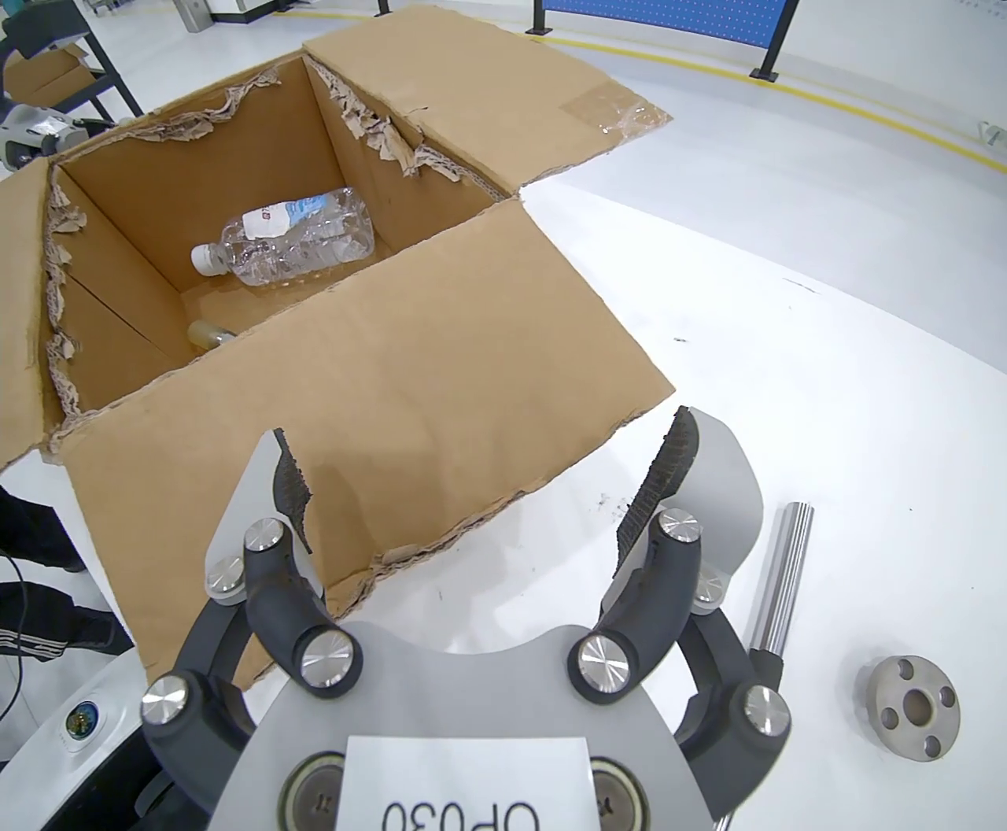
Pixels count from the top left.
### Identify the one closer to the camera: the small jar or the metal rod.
metal rod

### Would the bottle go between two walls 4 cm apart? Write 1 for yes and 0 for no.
0

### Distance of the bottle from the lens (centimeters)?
35.3

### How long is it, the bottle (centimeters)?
18.0

